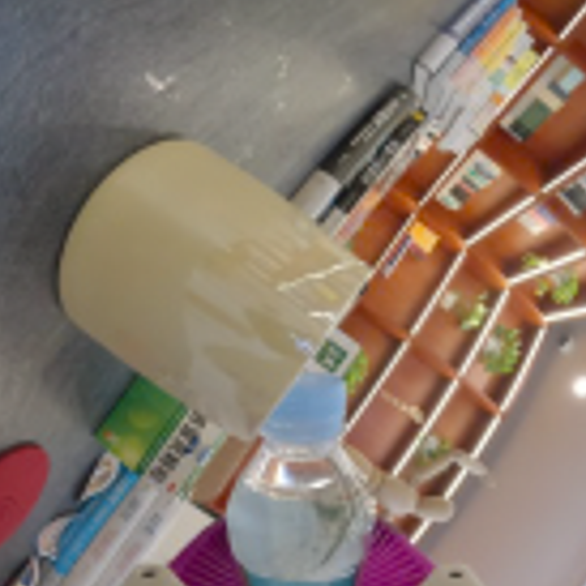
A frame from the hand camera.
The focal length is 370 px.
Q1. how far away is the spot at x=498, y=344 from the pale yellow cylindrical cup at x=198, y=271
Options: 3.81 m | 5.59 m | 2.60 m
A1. 2.60 m

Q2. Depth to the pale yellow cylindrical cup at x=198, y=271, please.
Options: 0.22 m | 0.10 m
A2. 0.10 m

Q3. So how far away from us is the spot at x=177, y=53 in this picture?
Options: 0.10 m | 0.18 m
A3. 0.10 m

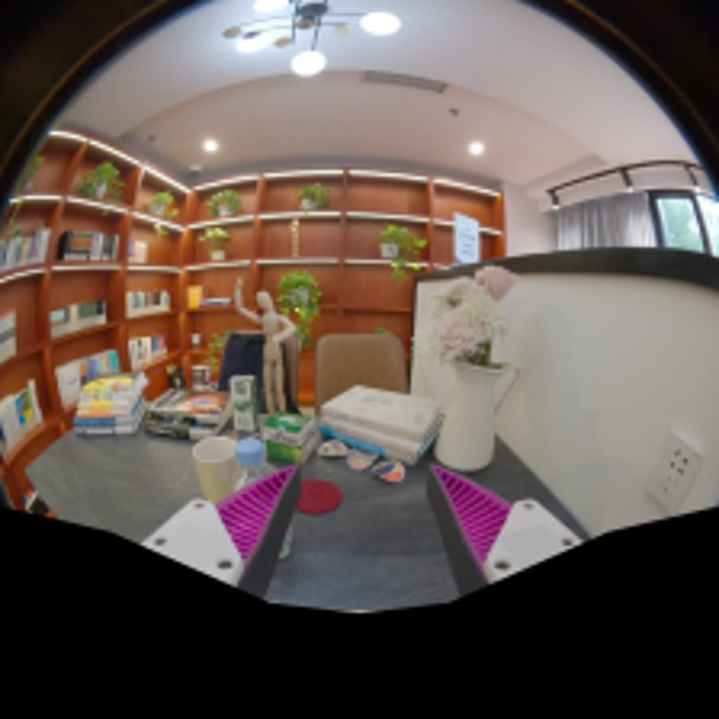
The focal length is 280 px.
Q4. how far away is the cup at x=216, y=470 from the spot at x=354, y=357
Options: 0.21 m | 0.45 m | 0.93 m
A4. 0.93 m

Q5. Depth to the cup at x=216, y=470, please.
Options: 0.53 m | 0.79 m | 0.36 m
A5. 0.36 m

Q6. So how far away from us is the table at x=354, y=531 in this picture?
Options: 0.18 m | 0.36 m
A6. 0.36 m

